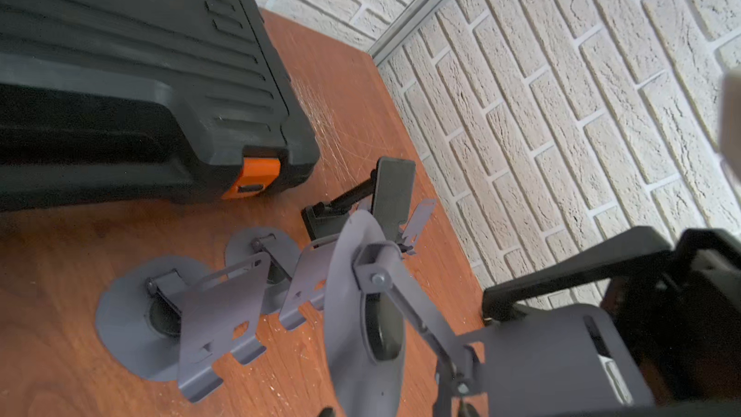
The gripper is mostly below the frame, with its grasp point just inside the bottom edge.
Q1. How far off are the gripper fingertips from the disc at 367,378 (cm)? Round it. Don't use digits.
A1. Two centimetres.

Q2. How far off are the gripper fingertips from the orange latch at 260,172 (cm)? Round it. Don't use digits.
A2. Twenty-three centimetres.

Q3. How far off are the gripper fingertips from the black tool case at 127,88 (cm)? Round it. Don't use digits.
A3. Twenty-four centimetres.

